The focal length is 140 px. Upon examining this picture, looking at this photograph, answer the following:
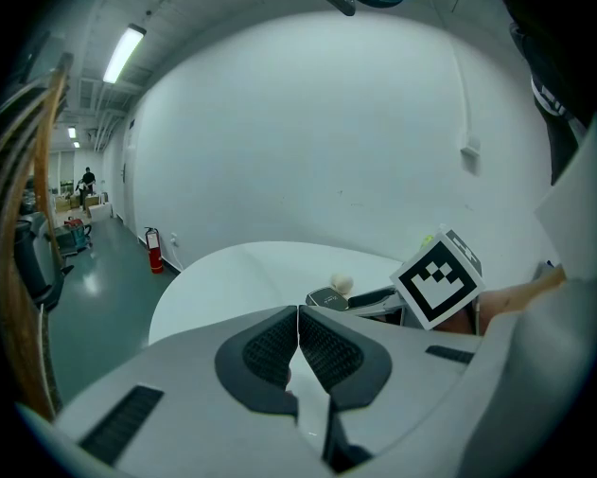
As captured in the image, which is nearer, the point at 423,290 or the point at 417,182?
the point at 423,290

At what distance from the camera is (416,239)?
51.6cm

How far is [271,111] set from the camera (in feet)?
1.810

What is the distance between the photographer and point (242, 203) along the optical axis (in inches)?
28.62

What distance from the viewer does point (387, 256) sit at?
57.2 centimetres

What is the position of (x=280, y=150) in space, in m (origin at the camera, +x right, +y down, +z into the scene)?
(-0.082, -0.406, 0.595)

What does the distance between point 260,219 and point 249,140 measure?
0.417 meters

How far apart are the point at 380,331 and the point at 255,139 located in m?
0.816

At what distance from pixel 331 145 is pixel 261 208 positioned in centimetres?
43.9

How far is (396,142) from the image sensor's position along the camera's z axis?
0.445 metres

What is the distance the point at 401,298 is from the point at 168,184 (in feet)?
5.010

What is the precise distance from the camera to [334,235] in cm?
62.3

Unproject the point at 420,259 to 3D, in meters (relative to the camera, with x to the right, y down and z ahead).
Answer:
(0.113, 0.020, 0.109)

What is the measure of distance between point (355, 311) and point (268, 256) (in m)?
0.296

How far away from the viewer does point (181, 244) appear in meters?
1.020

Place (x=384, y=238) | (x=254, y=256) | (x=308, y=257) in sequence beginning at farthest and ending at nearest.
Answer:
(x=384, y=238) > (x=308, y=257) > (x=254, y=256)

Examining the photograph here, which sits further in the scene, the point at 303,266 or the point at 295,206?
the point at 295,206

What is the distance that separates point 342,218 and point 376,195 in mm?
170

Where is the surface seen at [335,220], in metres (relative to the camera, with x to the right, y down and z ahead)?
(0.159, -0.082, 0.606)

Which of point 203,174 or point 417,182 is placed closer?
point 417,182

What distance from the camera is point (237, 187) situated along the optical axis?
2.335ft

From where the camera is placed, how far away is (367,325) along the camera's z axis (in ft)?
0.240

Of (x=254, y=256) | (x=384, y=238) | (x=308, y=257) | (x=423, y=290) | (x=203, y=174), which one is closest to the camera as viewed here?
(x=423, y=290)
